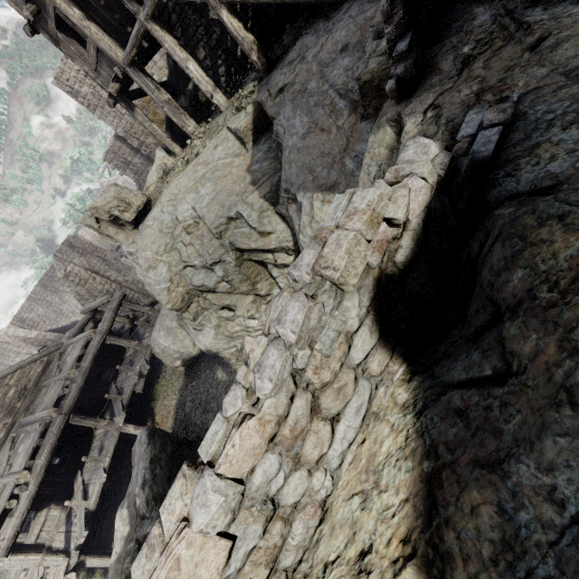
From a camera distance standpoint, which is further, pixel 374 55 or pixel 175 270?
pixel 175 270

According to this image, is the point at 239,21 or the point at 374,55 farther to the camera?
the point at 239,21

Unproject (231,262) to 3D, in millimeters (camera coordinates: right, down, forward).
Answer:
(-1801, -824, 8938)

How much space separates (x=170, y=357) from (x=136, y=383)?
2.49 m

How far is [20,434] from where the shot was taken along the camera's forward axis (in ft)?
41.3

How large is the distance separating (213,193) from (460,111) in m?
7.59

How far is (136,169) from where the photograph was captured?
28.0 m

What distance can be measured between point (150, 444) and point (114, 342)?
8.12 metres

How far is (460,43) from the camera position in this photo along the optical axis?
245cm

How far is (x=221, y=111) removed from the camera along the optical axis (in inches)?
390

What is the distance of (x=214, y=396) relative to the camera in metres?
12.3

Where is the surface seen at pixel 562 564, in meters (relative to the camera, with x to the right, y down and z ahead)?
(0.82, 0.83, 0.87)

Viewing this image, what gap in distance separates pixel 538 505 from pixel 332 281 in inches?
39.9

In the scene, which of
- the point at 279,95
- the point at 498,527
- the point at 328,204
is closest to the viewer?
the point at 498,527

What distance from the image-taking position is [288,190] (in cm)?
628

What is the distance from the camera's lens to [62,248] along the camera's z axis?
98.8ft

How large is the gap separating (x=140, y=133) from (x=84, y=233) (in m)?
37.9

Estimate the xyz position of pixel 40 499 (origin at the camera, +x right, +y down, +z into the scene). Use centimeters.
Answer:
(-1063, 897, 1235)

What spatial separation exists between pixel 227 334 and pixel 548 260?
36.4 feet

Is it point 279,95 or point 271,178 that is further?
point 271,178

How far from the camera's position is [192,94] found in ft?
40.0

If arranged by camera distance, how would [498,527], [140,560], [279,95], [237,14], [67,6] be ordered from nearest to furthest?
[498,527] < [140,560] < [279,95] < [237,14] < [67,6]

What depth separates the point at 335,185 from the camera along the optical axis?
4.85 m
